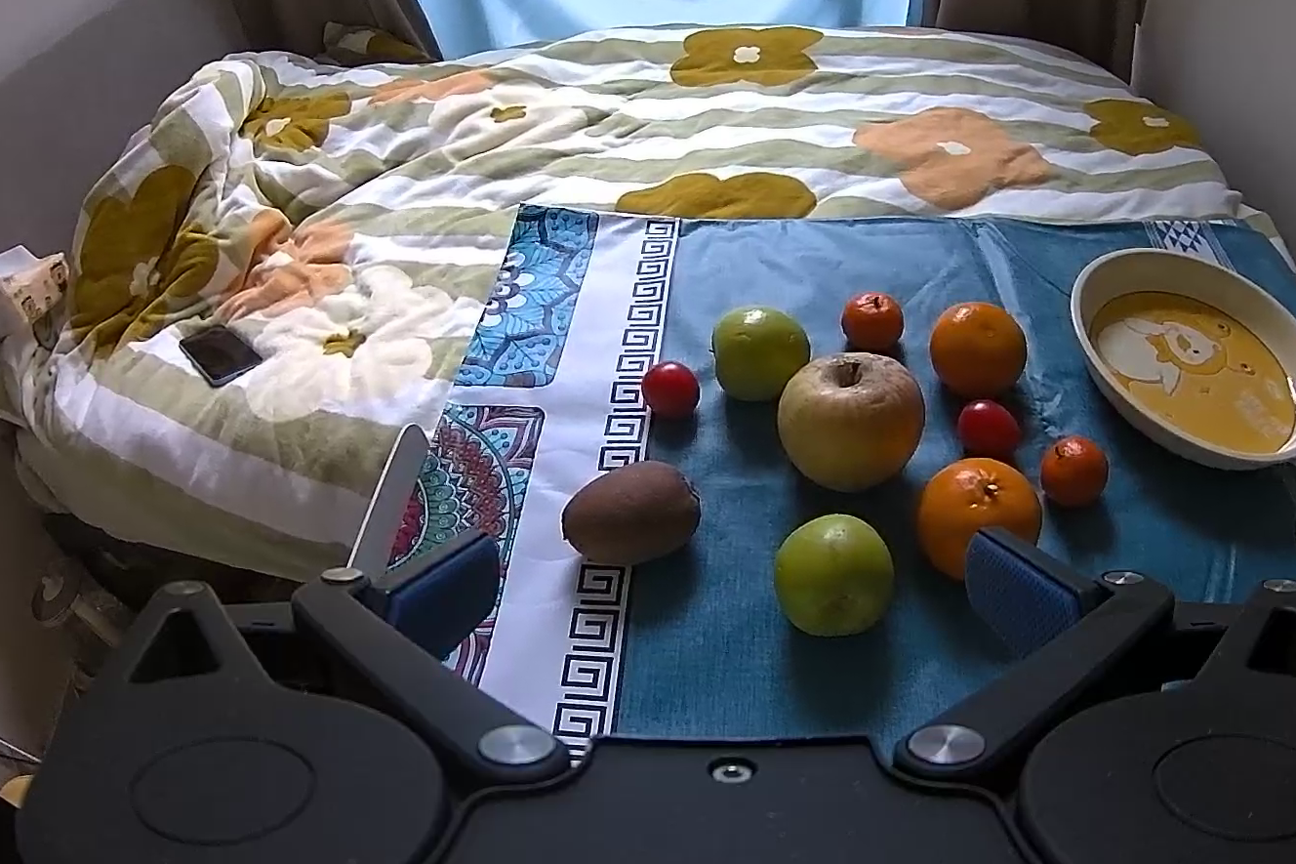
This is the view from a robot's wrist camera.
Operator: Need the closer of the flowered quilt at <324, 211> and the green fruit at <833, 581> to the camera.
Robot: The green fruit.
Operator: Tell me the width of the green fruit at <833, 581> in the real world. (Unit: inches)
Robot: 2.0 in.
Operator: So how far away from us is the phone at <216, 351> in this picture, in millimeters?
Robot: 755 mm.
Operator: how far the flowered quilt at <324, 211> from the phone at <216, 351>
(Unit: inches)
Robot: 12.5 in.
